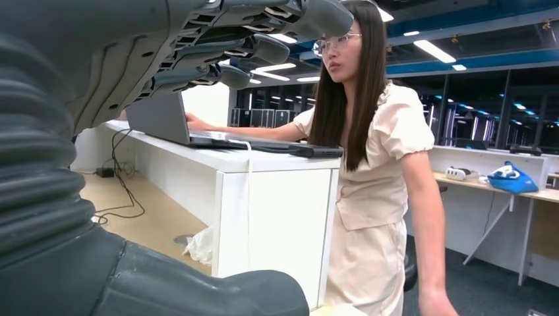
> Is pixel (248,259) more in the foreground than pixel (378,271)?
A: No B: Yes
B
> Which is the closer of the two, pixel (297,268) or pixel (224,270)?
A: pixel (297,268) B: pixel (224,270)
B
> Measure how far pixel (248,259) and pixel (297,268) are from each other.
A: 4.4 centimetres B: 9.1 centimetres C: 38.3 centimetres D: 18.7 centimetres
B
> How far off is pixel (378,271) from pixel (382,205)?
A: 17.0 centimetres B: 33.6 centimetres
A
> i need the depth for pixel (382,205)
A: 24.7 centimetres B: 72.6 centimetres C: 42.4 centimetres
B
